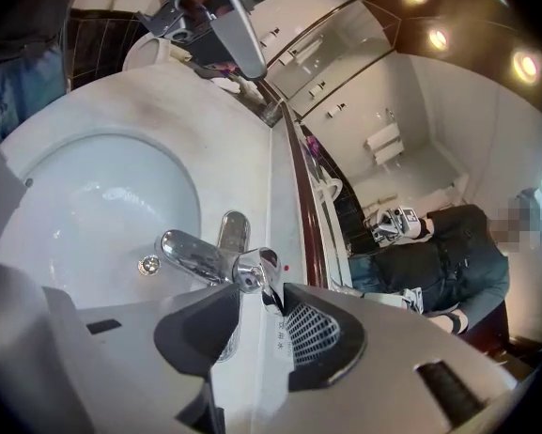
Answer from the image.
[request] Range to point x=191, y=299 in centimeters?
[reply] About 6.7 cm
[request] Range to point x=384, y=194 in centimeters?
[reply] About 139.2 cm
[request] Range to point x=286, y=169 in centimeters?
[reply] About 41.3 cm
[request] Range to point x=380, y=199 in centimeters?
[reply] About 141.6 cm
